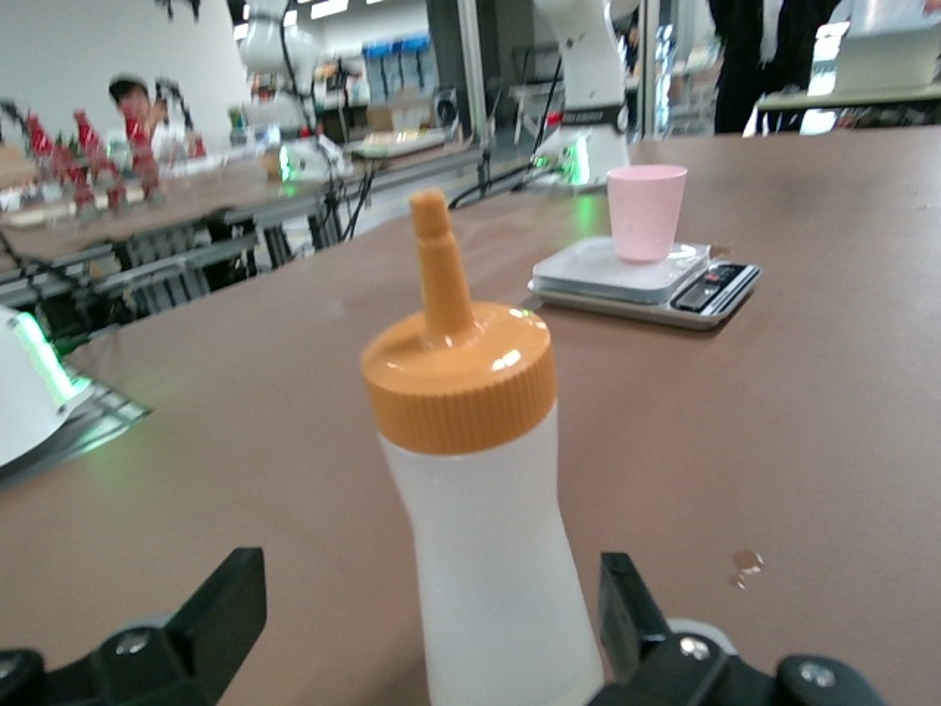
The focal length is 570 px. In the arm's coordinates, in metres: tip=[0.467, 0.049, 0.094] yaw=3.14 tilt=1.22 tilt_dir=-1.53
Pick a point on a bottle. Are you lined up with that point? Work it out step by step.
Bottle: at (459, 375)
Spot straight below the gripper: (436, 562)
Error right in the picture ≈ 0.016 m
Error up in the picture ≈ 0.002 m
Picture right, in the arm's axes = (cos(yaw), sin(yaw)) = (cos(3.14), sin(3.14)) = (-1.000, 0.002)
Picture up, in the arm's axes = (-sin(yaw), cos(yaw)) = (-0.002, -1.000)
Move = error right × picture right + error up × picture up = 0.016 × (-1.000, 0.002) + 0.002 × (-0.002, -1.000) = (-0.016, -0.002) m
Goal = tip + move = (0.467, 0.049) + (-0.016, -0.002) = (0.451, 0.047) m
Length of the move = √((-0.016)² + (-0.002)²) = 0.016 m
Lined up (within 0.02 m)? 0.016 < 0.02, so yes
